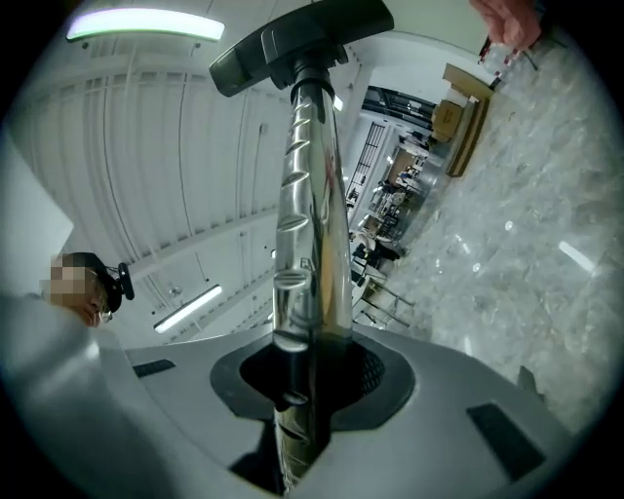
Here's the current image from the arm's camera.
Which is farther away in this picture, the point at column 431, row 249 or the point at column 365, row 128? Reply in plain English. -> Ranking the point at column 431, row 249 and the point at column 365, row 128 by depth, the farther comes out as the point at column 365, row 128.
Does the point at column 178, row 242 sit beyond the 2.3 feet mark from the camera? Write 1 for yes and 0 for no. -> 1
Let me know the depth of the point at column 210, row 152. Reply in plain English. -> In camera coordinates, the point at column 210, row 152 has a depth of 4.3 feet.
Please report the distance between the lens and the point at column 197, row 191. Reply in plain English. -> The z-distance from the camera to the point at column 197, row 191 is 4.8 feet.
